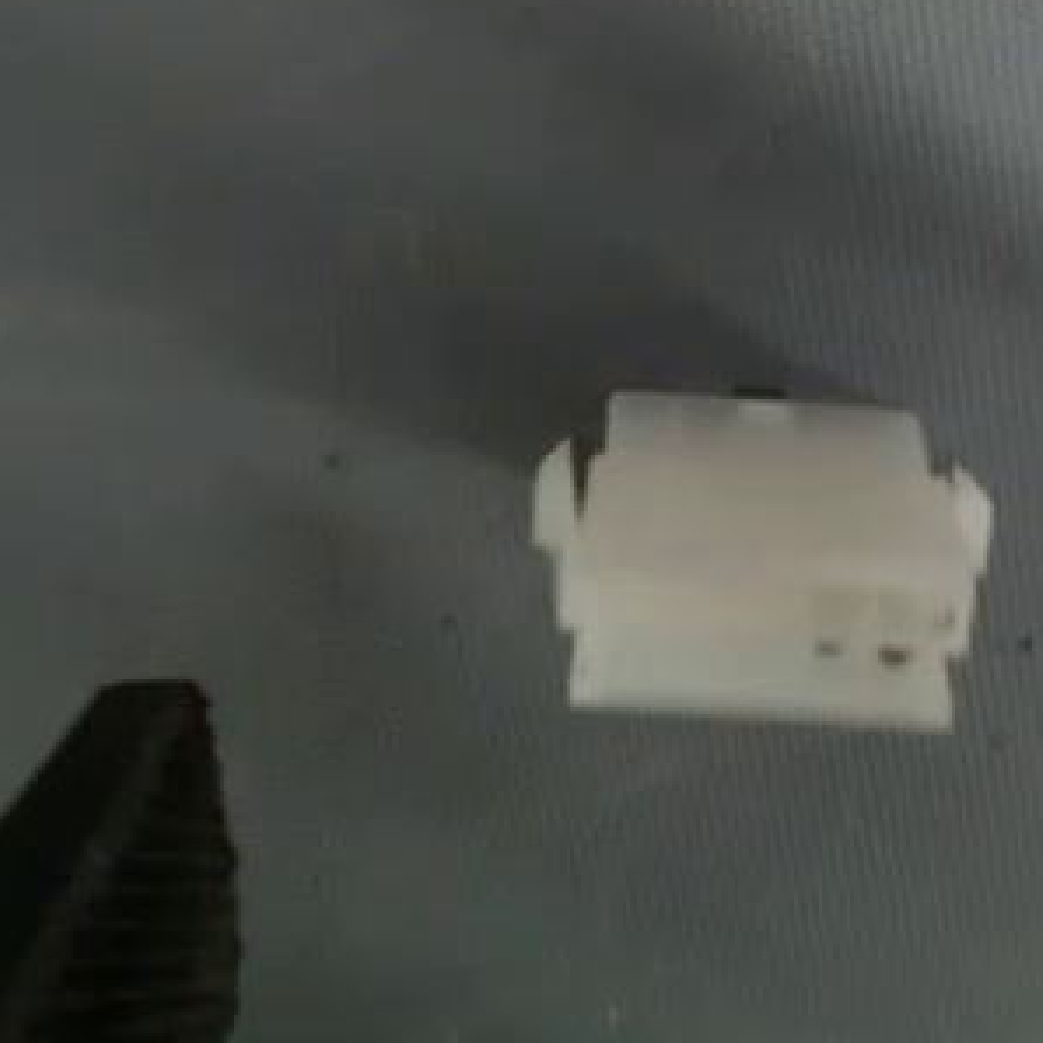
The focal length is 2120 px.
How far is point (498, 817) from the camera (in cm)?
16.3
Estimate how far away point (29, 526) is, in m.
0.156
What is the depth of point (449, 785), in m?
0.162
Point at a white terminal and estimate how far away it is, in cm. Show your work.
Location: (764, 565)
Edge pixels: (536, 542), (983, 574)
Apparent size = sqrt((983 - 536)^2 + (574 - 542)^2) = 448 px
Actual size: about 3.0 cm
Depth = focal length * actual size / apparent size = 2120 * 3.0 / 448 = 14.2 cm
